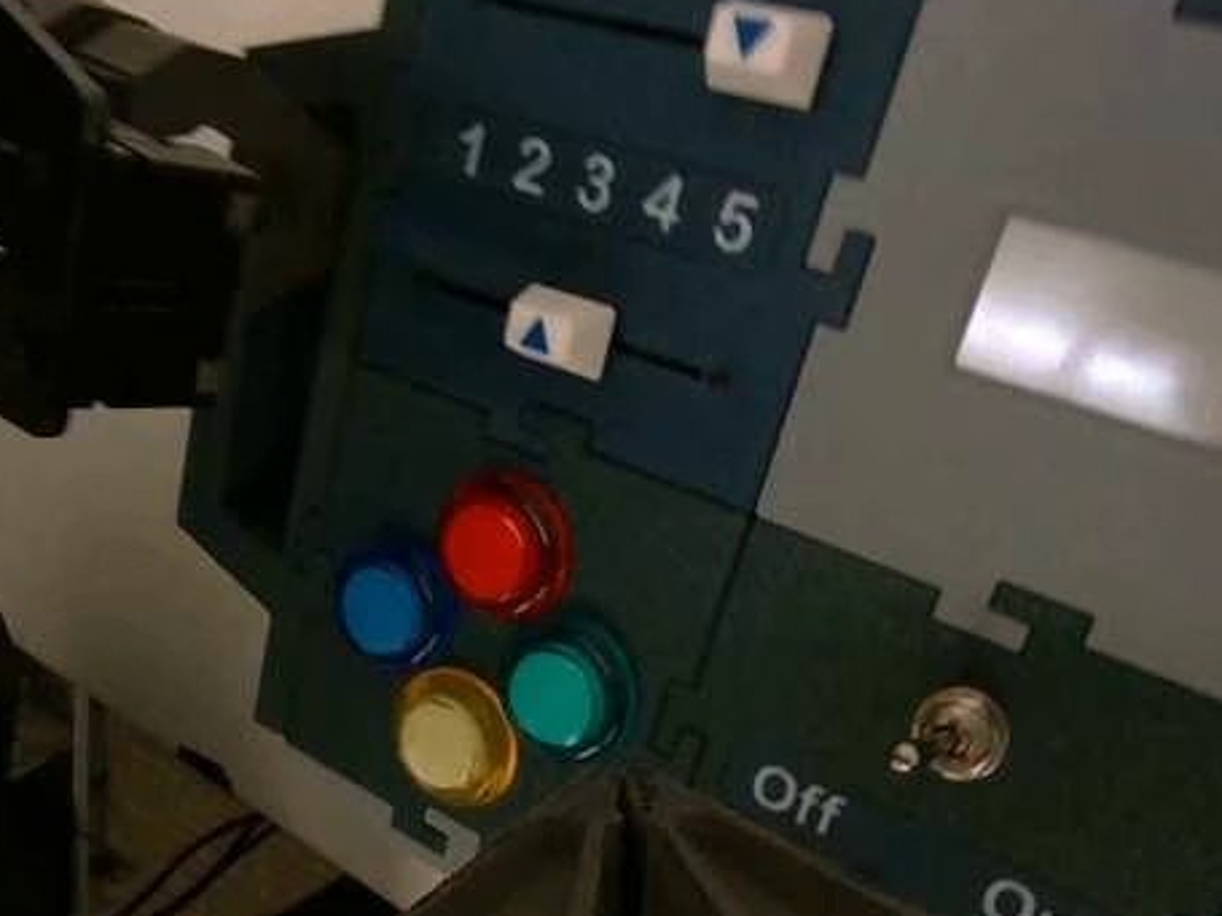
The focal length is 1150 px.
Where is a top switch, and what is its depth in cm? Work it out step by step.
Position in the image: (960, 734)
Opposite edges: (908, 726), (1009, 742)
Span in pixels = sqrt((1009 - 908)^2 + (742 - 726)^2) = 102 px
Physical span: about 1.7 cm
Depth = focal length * physical span / span in pixels = 1150 * 1.7 / 102 = 19.2 cm
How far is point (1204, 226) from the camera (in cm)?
17.3
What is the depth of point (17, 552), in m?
0.461
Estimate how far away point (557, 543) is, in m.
0.239
